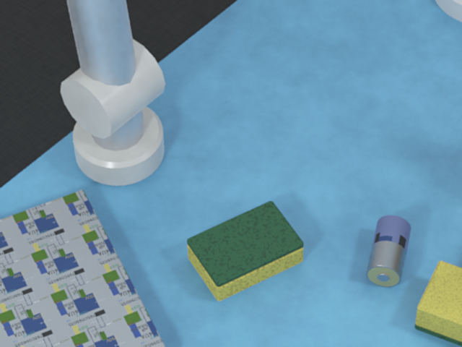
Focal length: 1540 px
Looking through the camera, the sponge located at (245,250) is about 4.7 feet away.
The distance of the battery located at (388,251) from the sponge located at (245,250) is about 0.4 feet.
The battery located at (388,251) is at a depth of 4.7 feet.
